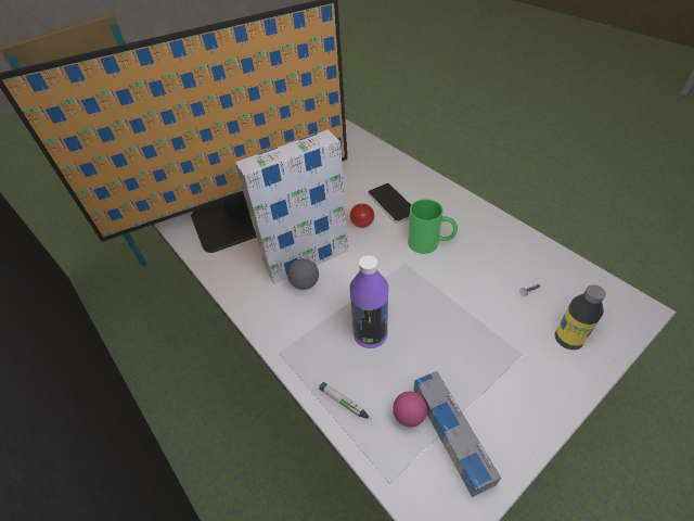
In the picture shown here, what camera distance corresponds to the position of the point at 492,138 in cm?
252.1

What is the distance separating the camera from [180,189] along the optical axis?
0.997m

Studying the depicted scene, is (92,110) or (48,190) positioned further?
(48,190)

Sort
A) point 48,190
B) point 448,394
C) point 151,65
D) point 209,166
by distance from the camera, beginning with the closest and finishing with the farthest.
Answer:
point 448,394, point 151,65, point 209,166, point 48,190

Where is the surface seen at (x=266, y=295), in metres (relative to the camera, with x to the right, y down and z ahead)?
(-0.174, 0.076, 0.962)

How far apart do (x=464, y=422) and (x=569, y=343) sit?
0.886ft

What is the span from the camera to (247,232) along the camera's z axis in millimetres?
1082

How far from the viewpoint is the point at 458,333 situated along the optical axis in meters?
0.870

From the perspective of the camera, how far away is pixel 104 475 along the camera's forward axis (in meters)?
0.728

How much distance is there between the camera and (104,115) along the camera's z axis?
827mm

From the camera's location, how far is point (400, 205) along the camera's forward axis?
3.678ft

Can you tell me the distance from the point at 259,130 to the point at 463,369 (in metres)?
0.656

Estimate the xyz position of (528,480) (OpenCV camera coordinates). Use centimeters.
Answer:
(28.1, 33.9, 69.1)

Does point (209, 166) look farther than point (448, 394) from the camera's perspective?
Yes

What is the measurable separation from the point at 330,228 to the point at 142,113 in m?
0.426

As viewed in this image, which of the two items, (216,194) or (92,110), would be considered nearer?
(92,110)

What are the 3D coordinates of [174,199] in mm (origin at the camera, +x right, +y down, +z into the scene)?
(-389, -138, 1006)

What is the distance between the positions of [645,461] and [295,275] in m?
1.234

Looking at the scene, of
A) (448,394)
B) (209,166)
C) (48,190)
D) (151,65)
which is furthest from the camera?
(48,190)

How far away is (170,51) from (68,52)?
1.253 m

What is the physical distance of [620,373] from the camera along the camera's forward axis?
31.46 inches

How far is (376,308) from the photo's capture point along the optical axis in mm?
766

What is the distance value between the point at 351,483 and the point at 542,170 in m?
1.783
